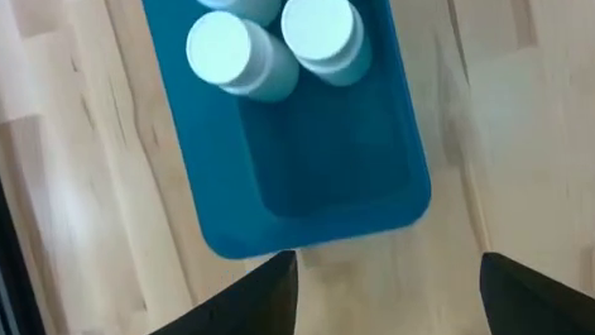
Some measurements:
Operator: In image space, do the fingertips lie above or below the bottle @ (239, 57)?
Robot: below
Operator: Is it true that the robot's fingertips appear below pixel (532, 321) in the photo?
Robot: no
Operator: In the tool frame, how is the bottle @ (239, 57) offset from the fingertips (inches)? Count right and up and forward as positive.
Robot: [-2.7, 2.1, 4.6]
